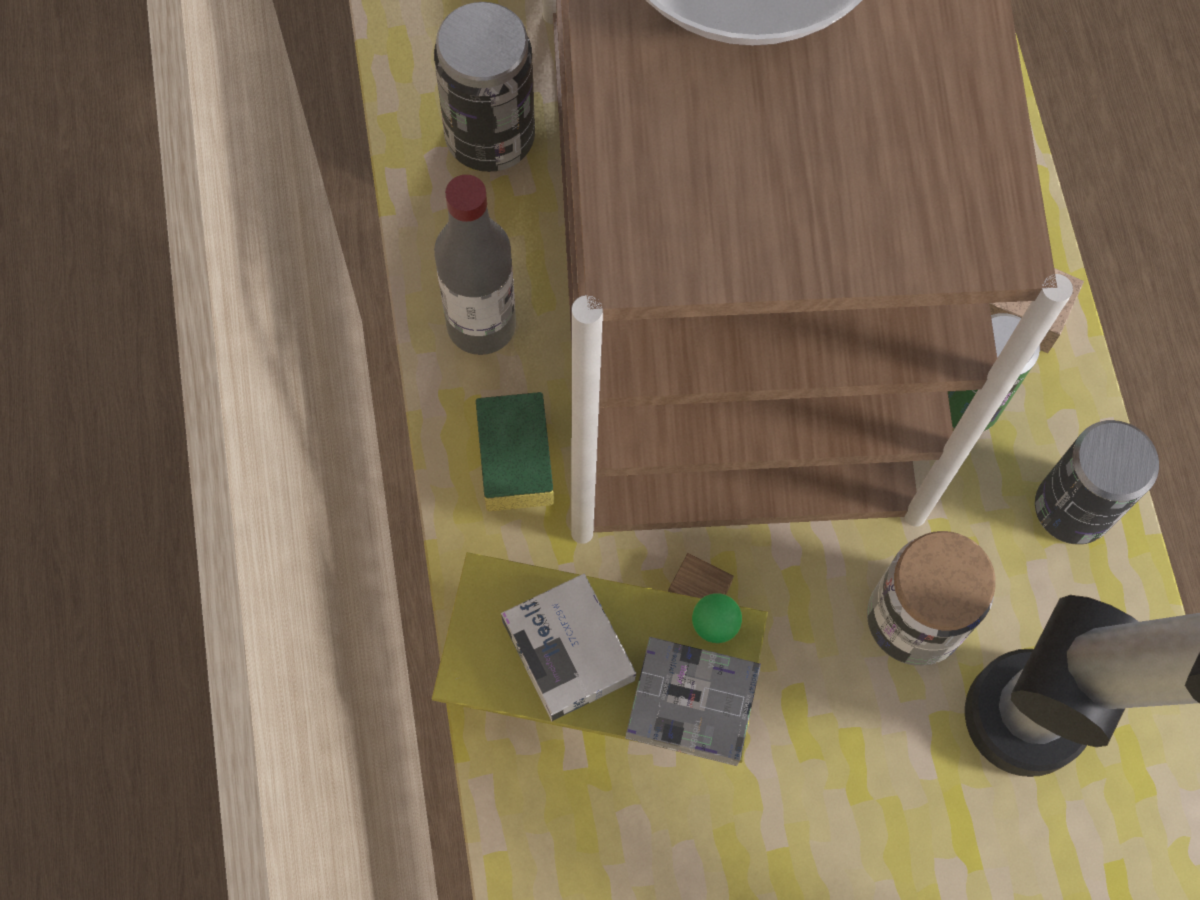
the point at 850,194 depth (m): 1.02
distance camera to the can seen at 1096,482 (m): 1.29
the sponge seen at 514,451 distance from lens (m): 1.38
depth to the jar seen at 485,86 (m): 1.38
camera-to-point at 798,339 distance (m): 1.14
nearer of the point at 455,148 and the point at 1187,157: point at 455,148
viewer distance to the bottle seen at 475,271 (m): 1.31
